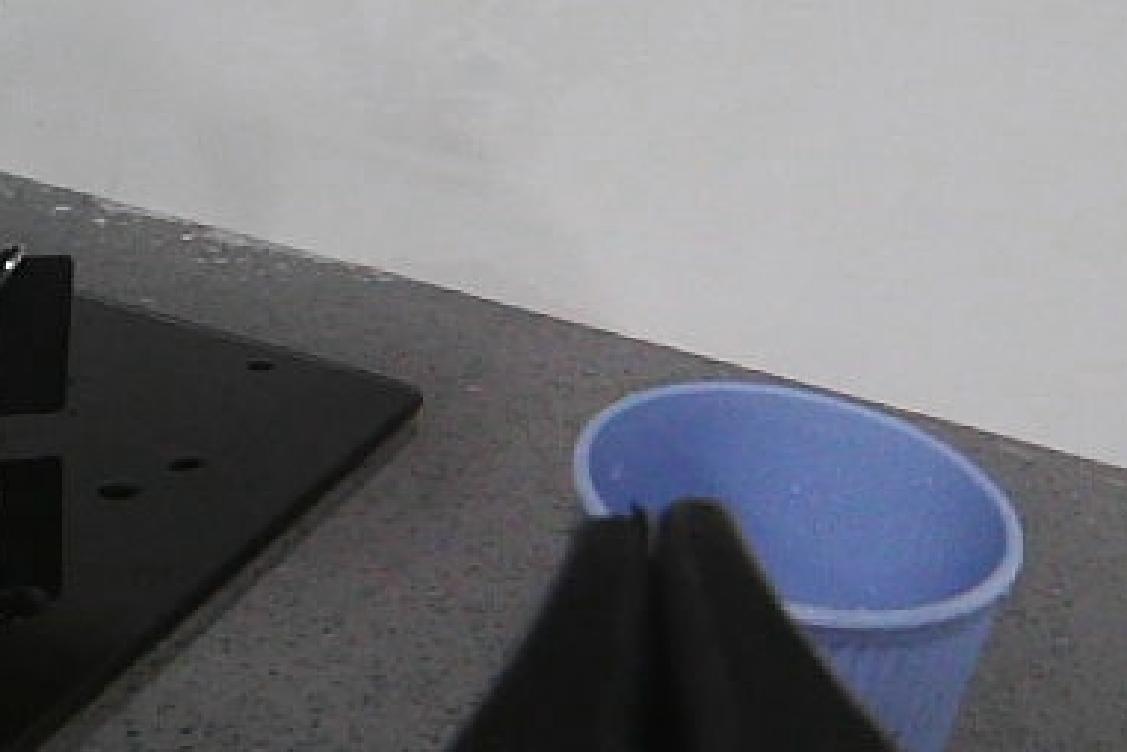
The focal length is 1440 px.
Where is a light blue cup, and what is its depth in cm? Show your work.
Pixel: (844, 510)
Edge pixels: (646, 390), (987, 644)
Apparent size = sqrt((987 - 646)^2 + (644 - 390)^2) = 425 px
Actual size ≈ 8.1 cm
Depth = focal length * actual size / apparent size = 1440 * 8.1 / 425 = 27.4 cm
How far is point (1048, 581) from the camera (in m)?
0.448
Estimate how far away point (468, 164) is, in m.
0.573
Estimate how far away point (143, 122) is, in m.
0.609
